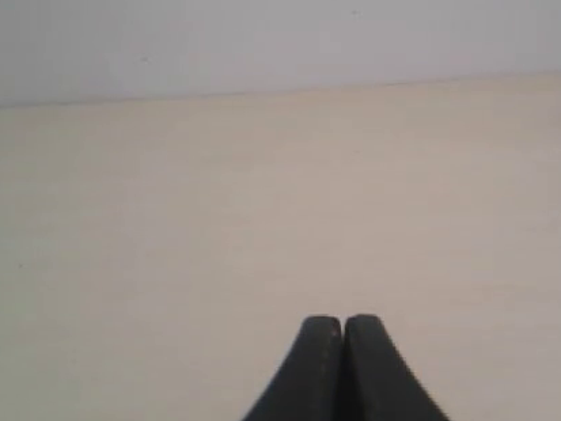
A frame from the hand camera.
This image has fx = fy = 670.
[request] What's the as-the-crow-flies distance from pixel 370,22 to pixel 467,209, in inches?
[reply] 9.6
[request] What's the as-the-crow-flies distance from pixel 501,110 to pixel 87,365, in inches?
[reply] 17.1
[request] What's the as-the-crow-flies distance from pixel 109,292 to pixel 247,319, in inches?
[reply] 3.7
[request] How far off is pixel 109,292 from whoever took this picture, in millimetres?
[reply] 440
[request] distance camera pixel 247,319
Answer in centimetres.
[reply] 40.9
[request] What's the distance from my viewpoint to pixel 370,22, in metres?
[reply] 0.642
